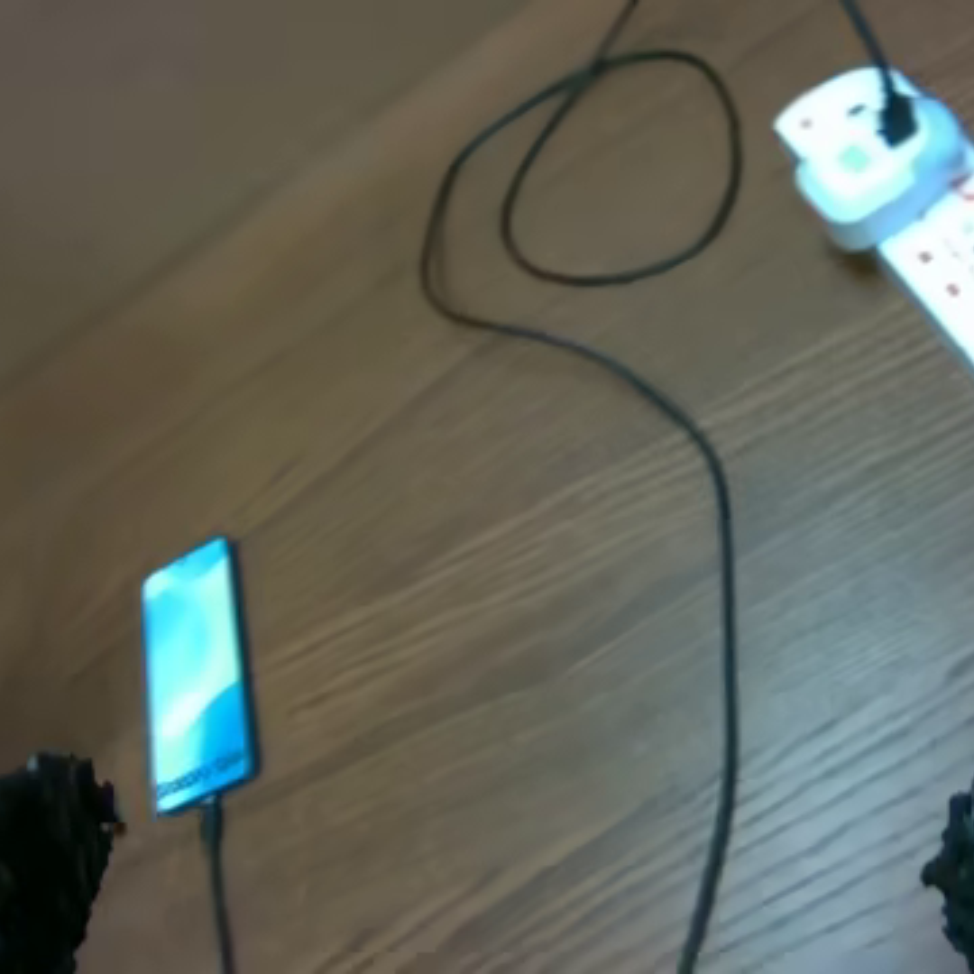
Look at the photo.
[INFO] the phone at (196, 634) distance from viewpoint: 541 millimetres
